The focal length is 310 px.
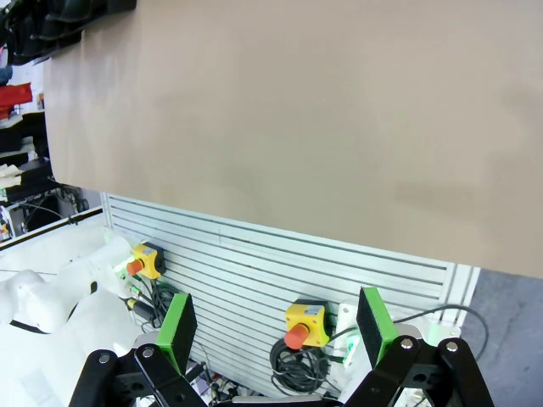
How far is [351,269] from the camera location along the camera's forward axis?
21.35 inches

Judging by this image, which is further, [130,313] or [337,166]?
[130,313]

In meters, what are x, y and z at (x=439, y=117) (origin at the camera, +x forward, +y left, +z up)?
(0.280, -0.178, 0.098)

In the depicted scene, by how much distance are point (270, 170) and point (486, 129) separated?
0.893 ft

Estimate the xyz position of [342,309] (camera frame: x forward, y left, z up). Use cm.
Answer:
(56.4, -13.8, -19.1)

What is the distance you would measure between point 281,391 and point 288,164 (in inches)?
25.29

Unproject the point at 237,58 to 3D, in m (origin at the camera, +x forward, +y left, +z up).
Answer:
(0.378, 0.044, 0.204)

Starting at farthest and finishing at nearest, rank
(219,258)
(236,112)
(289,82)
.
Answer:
(219,258) → (236,112) → (289,82)

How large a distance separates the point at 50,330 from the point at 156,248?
38.5 centimetres

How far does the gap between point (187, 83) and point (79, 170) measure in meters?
0.468

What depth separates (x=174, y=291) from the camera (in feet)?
2.818

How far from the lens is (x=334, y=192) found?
370 mm

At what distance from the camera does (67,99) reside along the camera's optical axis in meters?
0.647

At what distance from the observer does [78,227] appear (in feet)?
3.518

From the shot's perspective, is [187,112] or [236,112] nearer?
[236,112]

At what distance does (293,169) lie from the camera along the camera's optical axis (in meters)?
0.389

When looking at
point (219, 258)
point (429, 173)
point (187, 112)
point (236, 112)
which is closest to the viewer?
point (429, 173)

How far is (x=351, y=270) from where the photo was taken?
1.781ft

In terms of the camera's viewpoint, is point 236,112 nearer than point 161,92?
Yes

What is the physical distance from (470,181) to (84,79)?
2.510 ft

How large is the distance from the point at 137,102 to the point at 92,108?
183 mm

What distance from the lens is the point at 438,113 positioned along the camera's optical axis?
0.280 m

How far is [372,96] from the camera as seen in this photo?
311 millimetres
